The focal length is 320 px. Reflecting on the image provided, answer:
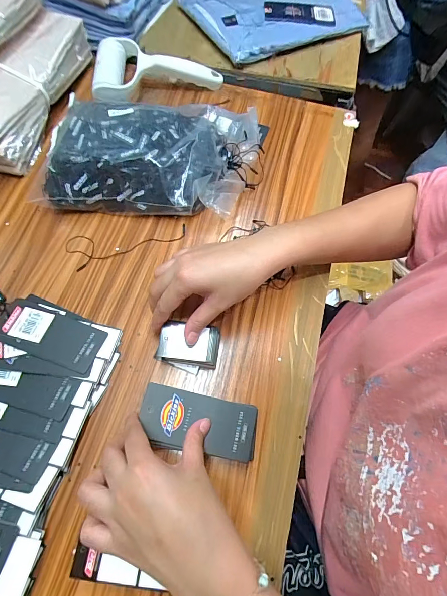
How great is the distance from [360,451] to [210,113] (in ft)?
1.456

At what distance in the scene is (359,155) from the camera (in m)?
1.232

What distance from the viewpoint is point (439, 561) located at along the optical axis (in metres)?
0.174

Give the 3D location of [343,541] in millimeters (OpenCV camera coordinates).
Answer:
(98, 198, 260)

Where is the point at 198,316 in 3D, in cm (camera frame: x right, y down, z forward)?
(-2.4, 1.8, 31.0)

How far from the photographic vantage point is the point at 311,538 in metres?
0.358

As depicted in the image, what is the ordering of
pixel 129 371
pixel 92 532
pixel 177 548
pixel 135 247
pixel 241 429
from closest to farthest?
1. pixel 177 548
2. pixel 92 532
3. pixel 241 429
4. pixel 129 371
5. pixel 135 247

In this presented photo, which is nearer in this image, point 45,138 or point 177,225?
point 177,225

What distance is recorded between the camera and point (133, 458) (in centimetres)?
23.6

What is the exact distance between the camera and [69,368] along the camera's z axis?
318 millimetres

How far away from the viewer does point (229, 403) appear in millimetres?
310

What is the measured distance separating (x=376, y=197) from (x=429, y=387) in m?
0.220

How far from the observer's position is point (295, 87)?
51.2cm

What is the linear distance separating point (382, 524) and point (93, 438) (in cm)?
25.0

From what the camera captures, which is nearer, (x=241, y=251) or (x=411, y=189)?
(x=241, y=251)

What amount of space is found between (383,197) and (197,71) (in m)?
0.341

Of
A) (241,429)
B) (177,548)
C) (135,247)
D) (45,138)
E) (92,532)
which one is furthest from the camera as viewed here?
(45,138)

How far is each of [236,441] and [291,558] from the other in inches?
7.41

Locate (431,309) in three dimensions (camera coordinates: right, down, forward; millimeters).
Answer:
(149, 8, 229)

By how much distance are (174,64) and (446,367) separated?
517mm

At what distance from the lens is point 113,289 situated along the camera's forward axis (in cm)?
37.5

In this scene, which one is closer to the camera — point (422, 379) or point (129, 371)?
point (422, 379)

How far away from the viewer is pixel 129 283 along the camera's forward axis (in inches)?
14.86
